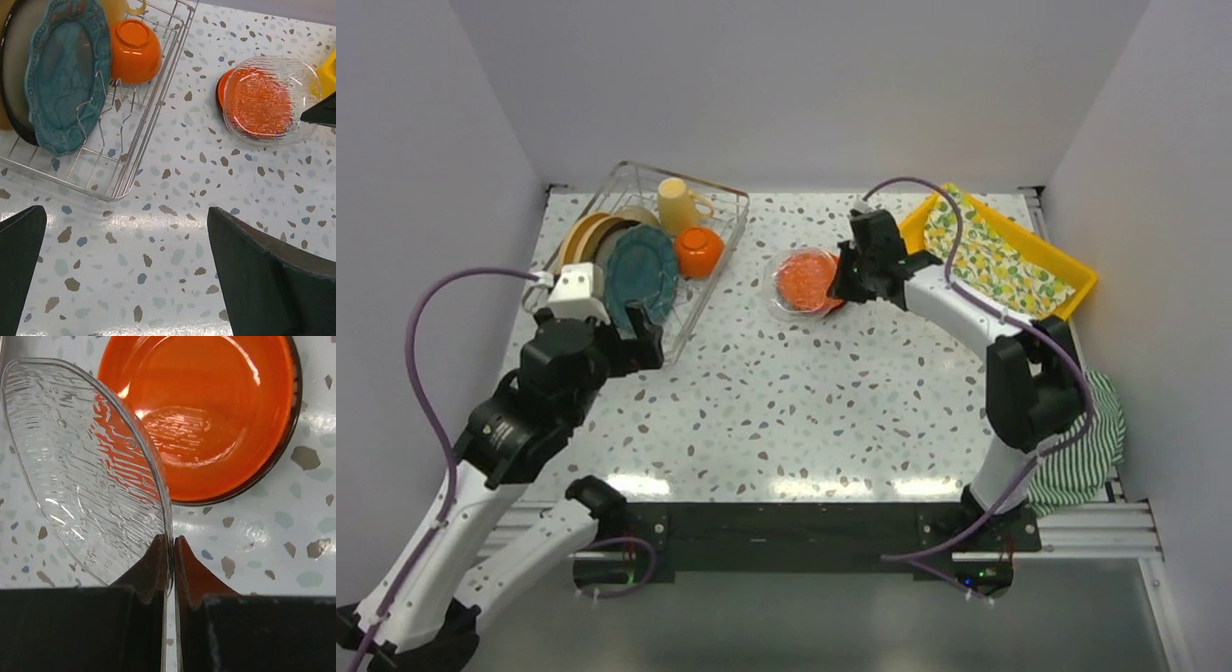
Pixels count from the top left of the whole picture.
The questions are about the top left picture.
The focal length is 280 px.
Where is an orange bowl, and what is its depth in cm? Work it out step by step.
Position in the image: (135, 49)
Opposite edges: (135, 19), (136, 83)
Span in the image = sqrt((136 - 135)^2 + (83 - 19)^2) = 64 px
Physical span ≈ 10.1 cm
Depth = focal length * physical span / span in the image = 280 * 10.1 / 64 = 44.2 cm
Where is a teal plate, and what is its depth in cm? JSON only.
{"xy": [66, 71], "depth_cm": 35.0}
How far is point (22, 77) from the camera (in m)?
0.296
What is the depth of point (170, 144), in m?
0.480
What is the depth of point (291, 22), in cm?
65.9
